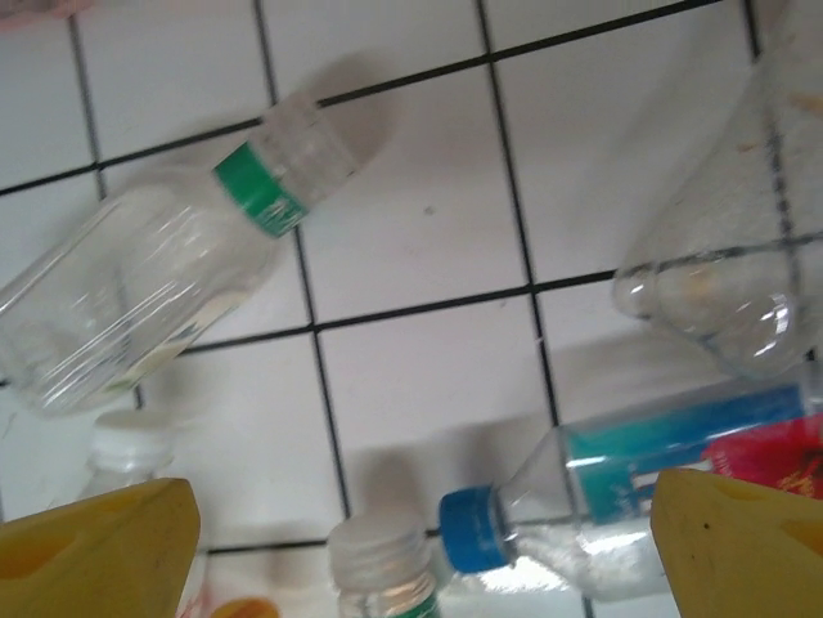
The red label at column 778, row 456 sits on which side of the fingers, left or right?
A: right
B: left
A: right
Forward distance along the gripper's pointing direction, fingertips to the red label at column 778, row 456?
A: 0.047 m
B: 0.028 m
A: 0.047 m
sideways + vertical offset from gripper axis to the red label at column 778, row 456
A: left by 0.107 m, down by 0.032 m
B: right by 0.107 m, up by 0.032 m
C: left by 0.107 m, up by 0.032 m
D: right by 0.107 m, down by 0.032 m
D: right by 0.107 m, down by 0.032 m
